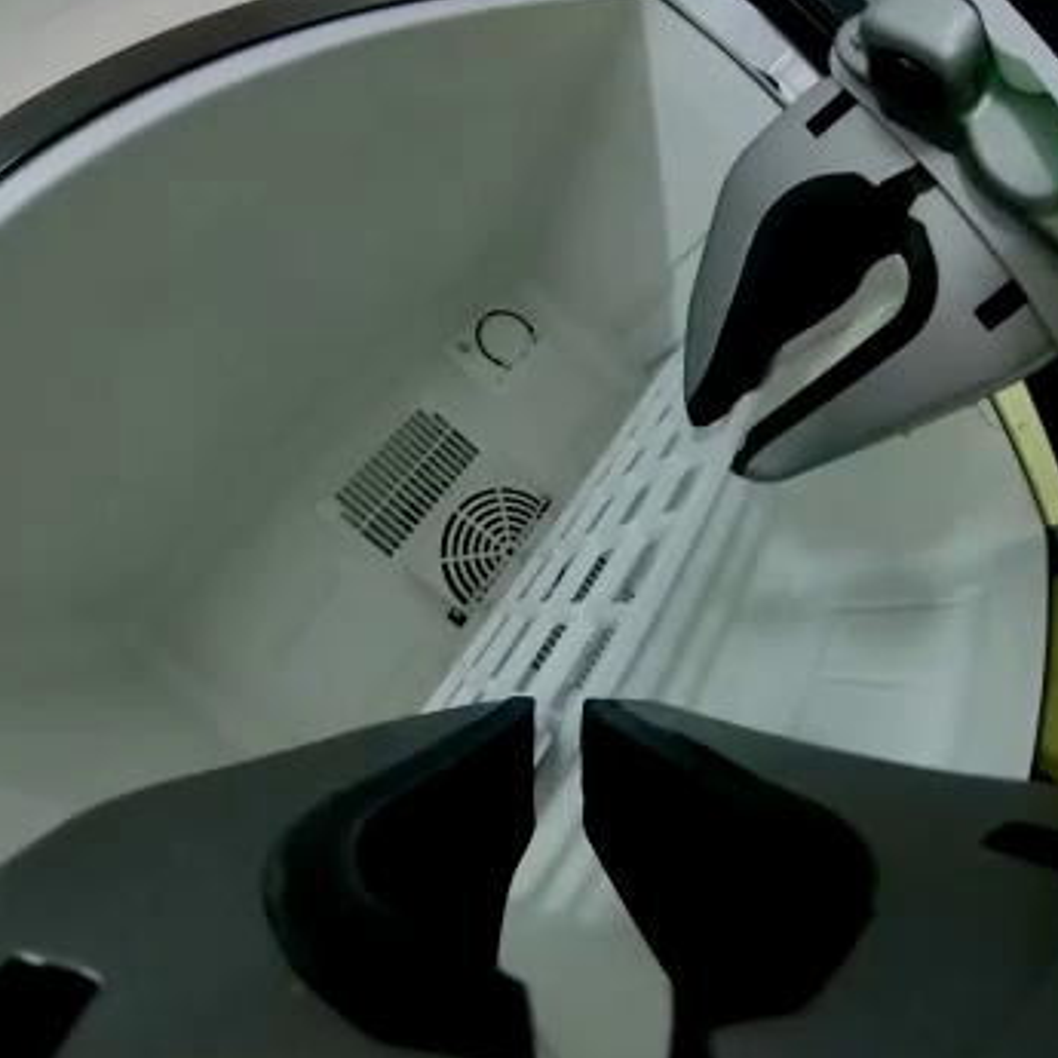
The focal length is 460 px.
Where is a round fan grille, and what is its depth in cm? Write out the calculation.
Position in the image: (492, 525)
Edge pixels: (447, 585), (516, 487)
Size in the image = √((516 − 447)² + (585 − 487)²) = 120 px
Physical size ≈ 7.4 cm
Distance = focal length × physical size / size in the image = 460 × 7.4 / 120 = 28.4 cm
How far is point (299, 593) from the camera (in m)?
0.225
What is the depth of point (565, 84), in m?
0.174
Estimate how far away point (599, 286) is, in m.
0.304
